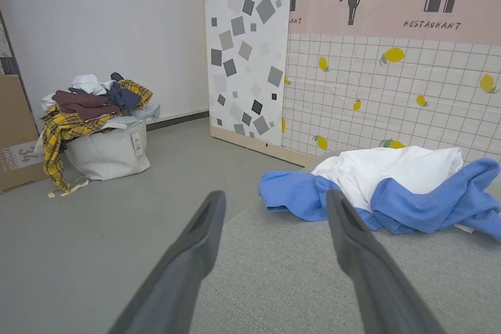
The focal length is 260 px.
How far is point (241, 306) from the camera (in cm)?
27.4
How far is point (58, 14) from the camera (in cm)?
119.4
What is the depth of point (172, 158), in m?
1.438
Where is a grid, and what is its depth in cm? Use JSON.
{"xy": [484, 122], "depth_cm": 84.9}
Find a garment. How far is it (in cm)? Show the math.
Location: (92, 105)
Edge pixels: (83, 119), (87, 94)
Apparent span = √((87 − 83)² + (119 − 94)²) = 25 px
Actual span ≈ 10.2 cm
Distance = focal length × actual span / apparent span = 260 × 10.2 / 25 = 106.1 cm
